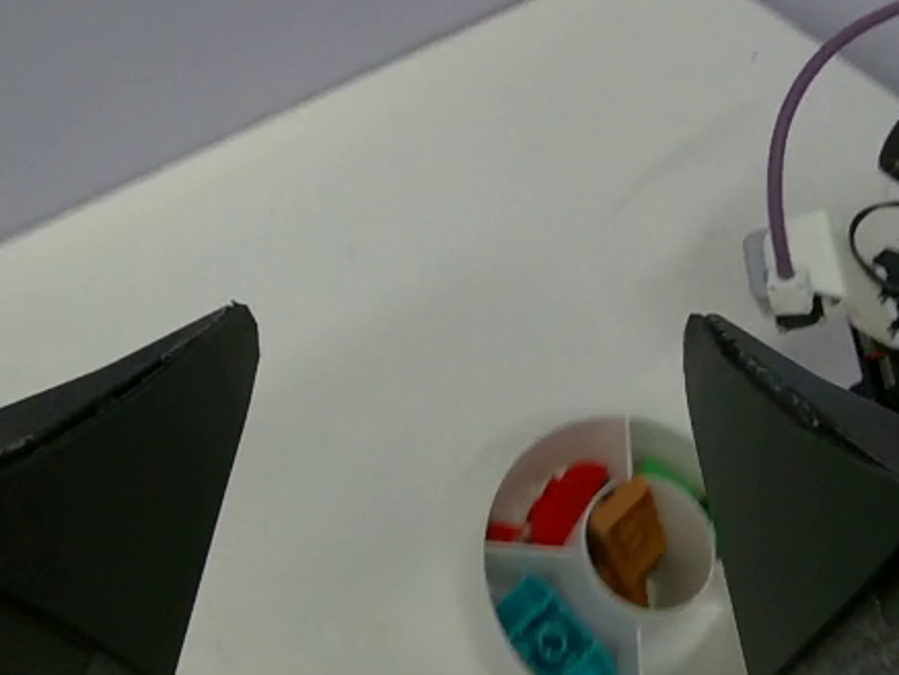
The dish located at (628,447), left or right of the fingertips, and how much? It comes to 7.2 cm right.
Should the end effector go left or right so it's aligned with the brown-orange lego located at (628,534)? Pretty sure it's right.
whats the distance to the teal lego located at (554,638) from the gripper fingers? The fingertips are 29.6 cm from the teal lego located at (554,638).
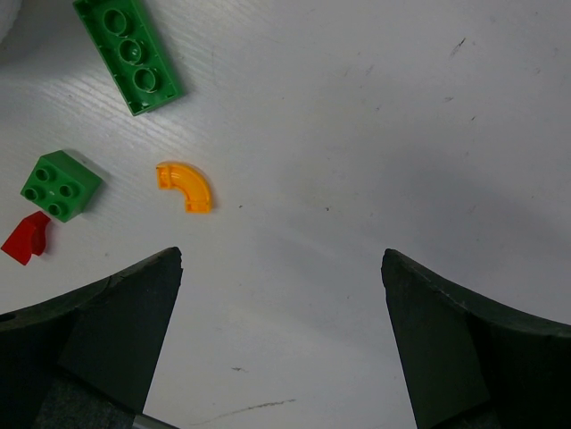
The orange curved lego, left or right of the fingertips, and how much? It comes to 6.5 cm left.
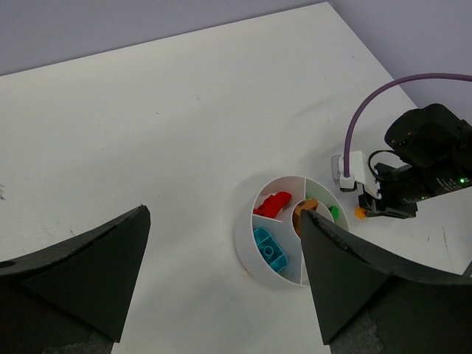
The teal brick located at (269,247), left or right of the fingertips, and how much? It comes to 5.1 cm right.
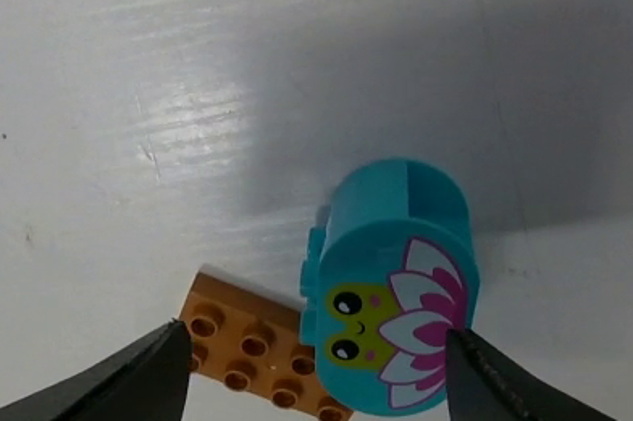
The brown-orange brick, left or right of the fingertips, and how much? It comes to 1.9 cm left.
